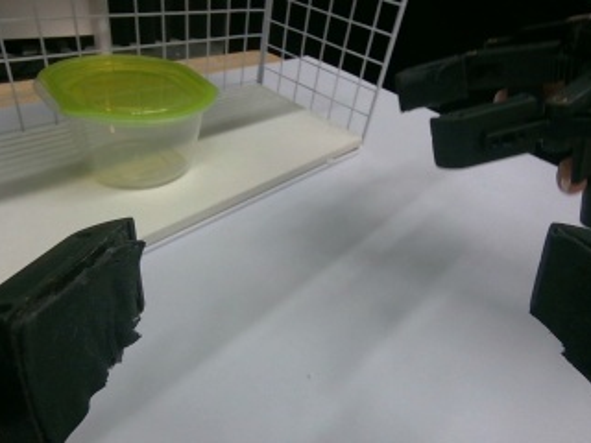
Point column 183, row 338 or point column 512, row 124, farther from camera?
point column 183, row 338

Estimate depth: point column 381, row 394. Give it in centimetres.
20.9

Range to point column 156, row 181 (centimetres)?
28.2

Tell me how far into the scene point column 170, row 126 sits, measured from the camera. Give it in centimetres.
25.6

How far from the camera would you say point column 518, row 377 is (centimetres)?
23.3

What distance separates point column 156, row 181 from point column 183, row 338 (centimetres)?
12.0

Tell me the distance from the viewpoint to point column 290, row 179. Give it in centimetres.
34.7

